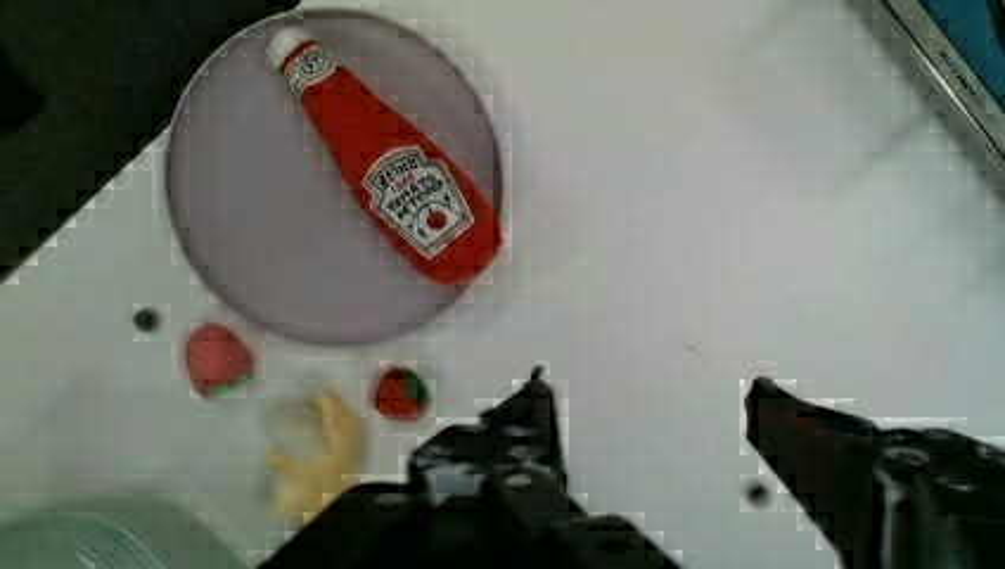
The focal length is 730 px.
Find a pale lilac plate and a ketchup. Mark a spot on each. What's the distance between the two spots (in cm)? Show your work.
Pale lilac plate: pixel (259, 238), depth: about 55.5 cm
Ketchup: pixel (397, 178), depth: about 49.1 cm
Gap across the image: about 12.0 cm
Depth gap = 55.5 - 49.1 = 6.4 cm
Distance = sqrt(gap across the image^2 + depth gap^2) = sqrt(12.0^2 + 6.4^2) = 13.6 cm
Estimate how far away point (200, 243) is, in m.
0.549
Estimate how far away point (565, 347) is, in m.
0.552
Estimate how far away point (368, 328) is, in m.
0.559
